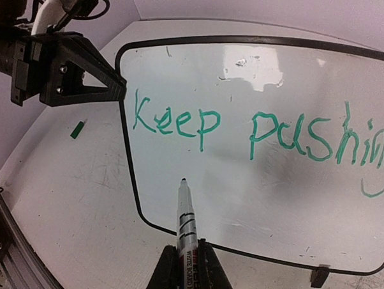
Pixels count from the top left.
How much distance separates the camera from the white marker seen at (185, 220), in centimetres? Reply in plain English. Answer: Relative to the camera, the white marker seen at (185, 220) sits at a depth of 10.7 cm.
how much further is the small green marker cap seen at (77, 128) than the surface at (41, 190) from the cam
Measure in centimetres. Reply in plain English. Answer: Compared with the surface at (41, 190), the small green marker cap seen at (77, 128) is farther from the lens by 6.0 cm.
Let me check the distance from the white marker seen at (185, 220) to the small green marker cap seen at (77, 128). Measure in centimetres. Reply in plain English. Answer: distance from the white marker seen at (185, 220) to the small green marker cap seen at (77, 128) is roughly 40.4 cm
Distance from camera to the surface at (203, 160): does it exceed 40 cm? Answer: No
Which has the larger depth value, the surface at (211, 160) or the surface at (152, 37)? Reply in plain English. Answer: Between the surface at (211, 160) and the surface at (152, 37), the one lying at greater depth is the surface at (152, 37).
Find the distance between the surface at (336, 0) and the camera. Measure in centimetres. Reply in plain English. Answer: Seen from the camera, the surface at (336, 0) lies at a depth of 36.2 cm.
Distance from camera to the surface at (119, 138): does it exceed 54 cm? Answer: No
